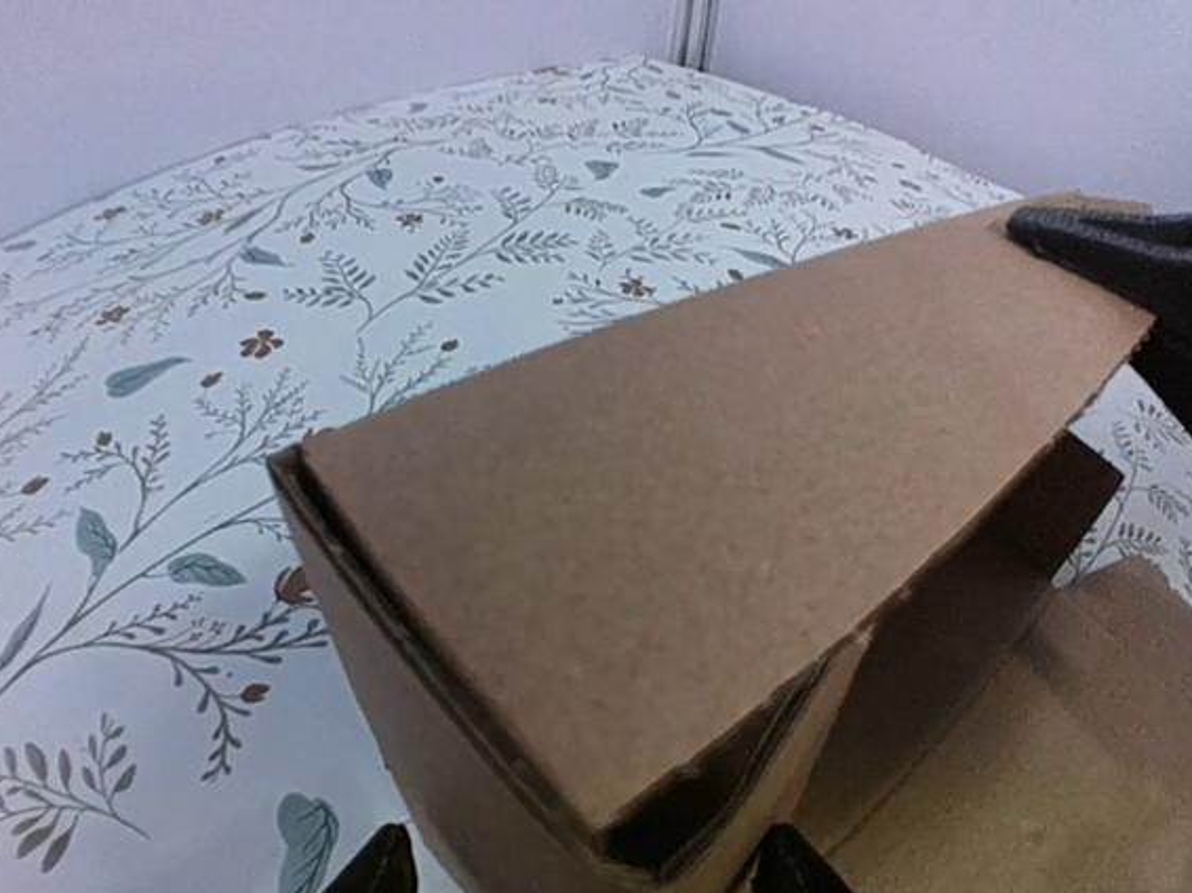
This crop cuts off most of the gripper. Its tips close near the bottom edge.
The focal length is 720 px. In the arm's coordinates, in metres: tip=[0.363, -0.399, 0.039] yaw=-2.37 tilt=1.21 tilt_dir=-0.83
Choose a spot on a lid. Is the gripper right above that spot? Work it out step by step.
Lid: pixel (630, 525)
Spot straight below the gripper: (587, 865)
Error right in the picture ≈ -0.001 m
Error up in the picture ≈ 0.011 m
Picture right, in the arm's axes = (cos(yaw), sin(yaw)) = (cos(-2.37), sin(-2.37)) = (-0.717, -0.697)
Picture up, in the arm's axes = (-sin(yaw), cos(yaw)) = (0.697, -0.717)
Move = error right · picture right + error up · picture up = -0.001 · (-0.717, -0.697) + 0.011 · (0.697, -0.717) = (0.008, -0.007) m
Goal = tip + move = (0.363, -0.399) + (0.008, -0.007) = (0.371, -0.406) m
Length of the move = √(0.008² + (-0.007)²) = 0.011 m
Lined up (within 0.02 m)? 0.011 < 0.02, so yes
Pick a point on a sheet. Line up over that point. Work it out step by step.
Sheet: pixel (150, 757)
Spot straight below the gripper: (587, 865)
Error right in the picture ≈ -0.092 m
Error up in the picture ≈ 0.023 m
Picture right, in the arm's axes = (cos(yaw), sin(yaw)) = (cos(-2.37), sin(-2.37)) = (-0.717, -0.697)
Picture up, in the arm's axes = (-sin(yaw), cos(yaw)) = (0.697, -0.717)
Move = error right · picture right + error up · picture up = -0.092 · (-0.717, -0.697) + 0.023 · (0.697, -0.717) = (0.082, 0.048) m
Goal = tip + move = (0.363, -0.399) + (0.082, 0.048) = (0.445, -0.351) m
Length of the move = √(0.082² + 0.048²) = 0.095 m
Lined up before the move (within 0.02 m)? 0.095 ≥ 0.02, so no
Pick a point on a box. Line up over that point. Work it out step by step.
Box: pixel (607, 569)
Spot straight below the gripper: (587, 865)
Error right in the picture ≈ -0.002 m
Error up in the picture ≈ 0.006 m
Picture right, in the arm's axes = (cos(yaw), sin(yaw)) = (cos(-2.37), sin(-2.37)) = (-0.717, -0.697)
Picture up, in the arm's axes = (-sin(yaw), cos(yaw)) = (0.697, -0.717)
Move = error right · picture right + error up · picture up = -0.002 · (-0.717, -0.697) + 0.006 · (0.697, -0.717) = (0.006, -0.003) m
Goal = tip + move = (0.363, -0.399) + (0.006, -0.003) = (0.369, -0.402) m
Length of the move = √(0.006² + (-0.003)²) = 0.007 m
Lined up before the move (within 0.02 m)? 0.007 < 0.02, so yes
